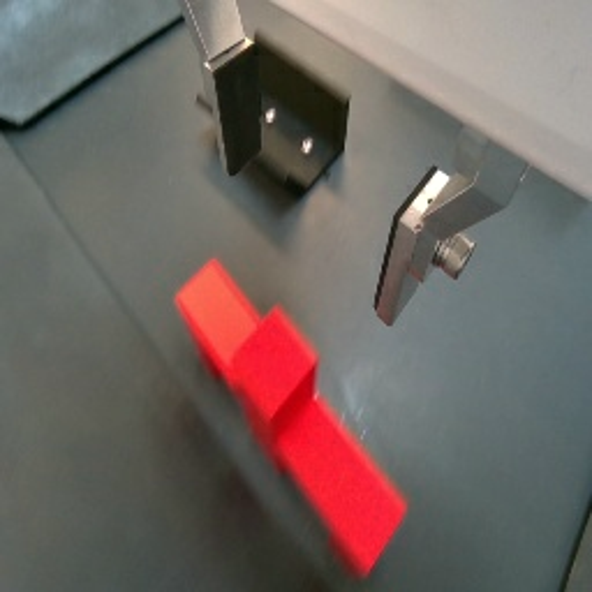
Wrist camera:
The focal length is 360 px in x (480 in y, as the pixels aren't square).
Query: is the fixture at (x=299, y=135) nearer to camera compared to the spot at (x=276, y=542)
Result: No
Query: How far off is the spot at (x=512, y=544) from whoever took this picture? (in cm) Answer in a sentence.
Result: The distance between the lens and the spot at (x=512, y=544) is 23 cm.
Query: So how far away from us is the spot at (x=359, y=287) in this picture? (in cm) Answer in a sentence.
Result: The spot at (x=359, y=287) has a depth from the camera of 30 cm.
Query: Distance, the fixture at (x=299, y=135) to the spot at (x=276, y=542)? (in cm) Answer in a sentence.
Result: A string stretched from the fixture at (x=299, y=135) to the spot at (x=276, y=542) would measure 28 cm.
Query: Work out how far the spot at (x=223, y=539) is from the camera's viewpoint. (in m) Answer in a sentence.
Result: The range from the camera to the spot at (x=223, y=539) is 0.20 m.
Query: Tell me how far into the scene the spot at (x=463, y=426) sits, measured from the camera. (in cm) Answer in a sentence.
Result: The spot at (x=463, y=426) lies at roughly 26 cm from the camera.
